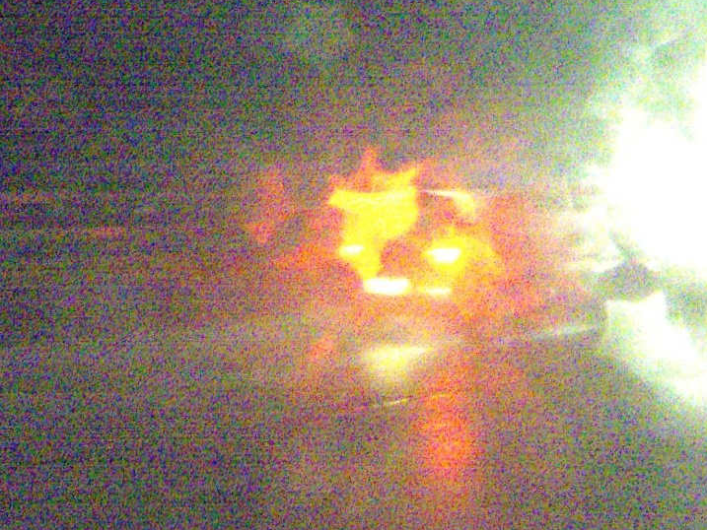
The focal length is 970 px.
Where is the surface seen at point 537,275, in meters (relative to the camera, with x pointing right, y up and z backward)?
(1.76, -0.07, -9.98)

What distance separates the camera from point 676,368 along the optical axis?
789 centimetres

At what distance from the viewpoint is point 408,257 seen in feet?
28.7

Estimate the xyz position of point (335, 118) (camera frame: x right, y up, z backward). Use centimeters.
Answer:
(-86, 677, -4683)

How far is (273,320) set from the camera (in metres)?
9.18

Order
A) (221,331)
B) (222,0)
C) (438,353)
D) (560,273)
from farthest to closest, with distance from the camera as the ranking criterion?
(222,0) → (560,273) → (221,331) → (438,353)

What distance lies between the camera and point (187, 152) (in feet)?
140

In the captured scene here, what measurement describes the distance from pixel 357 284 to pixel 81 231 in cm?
413

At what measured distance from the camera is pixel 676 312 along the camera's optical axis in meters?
11.0

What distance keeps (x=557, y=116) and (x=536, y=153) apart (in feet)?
13.4

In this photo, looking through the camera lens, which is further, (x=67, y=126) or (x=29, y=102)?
(x=67, y=126)

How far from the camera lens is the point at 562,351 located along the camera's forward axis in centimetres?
864

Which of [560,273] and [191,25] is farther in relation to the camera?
[191,25]

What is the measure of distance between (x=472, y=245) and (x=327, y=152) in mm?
33985

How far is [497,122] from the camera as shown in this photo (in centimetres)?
5781

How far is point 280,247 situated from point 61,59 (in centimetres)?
3464

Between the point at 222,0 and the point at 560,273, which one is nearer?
the point at 560,273

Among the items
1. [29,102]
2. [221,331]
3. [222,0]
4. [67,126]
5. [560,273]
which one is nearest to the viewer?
[221,331]

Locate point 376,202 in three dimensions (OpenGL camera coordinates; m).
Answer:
(0.18, 0.54, -8.76)

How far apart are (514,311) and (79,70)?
33.8 metres

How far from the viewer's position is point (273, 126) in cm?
4415

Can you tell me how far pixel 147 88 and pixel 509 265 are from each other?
3498 cm

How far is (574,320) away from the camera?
1034cm
